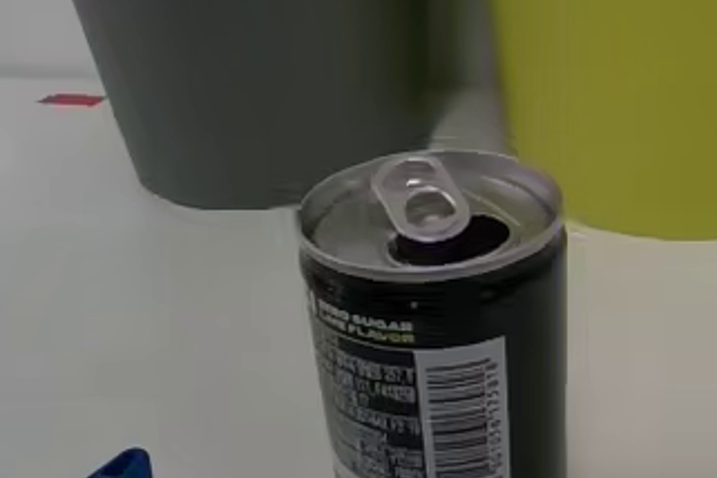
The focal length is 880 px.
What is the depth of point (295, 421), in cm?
27.3
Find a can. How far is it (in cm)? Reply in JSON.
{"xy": [436, 316], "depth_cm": 14.9}
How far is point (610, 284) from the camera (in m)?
0.336
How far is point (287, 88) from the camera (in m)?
0.387
